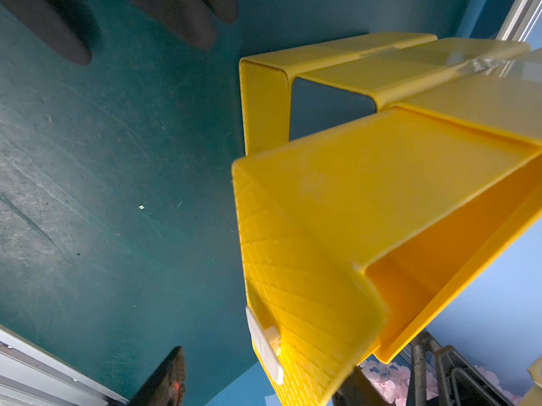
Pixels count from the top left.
Looking through the camera, the point at [523, 150] is about 9.8 cm away.
The point at [225, 284] is at a depth of 39.1 cm.
The z-distance from the camera to the point at [114, 54] is 16.1 cm.
From the camera's viewpoint, the farther of the point at [109, 61] and the point at [486, 183] is the point at [109, 61].
The point at [502, 158] has a depth from the camera of 9.4 cm.
The camera is separated from the point at [47, 102] by 15.0 cm.
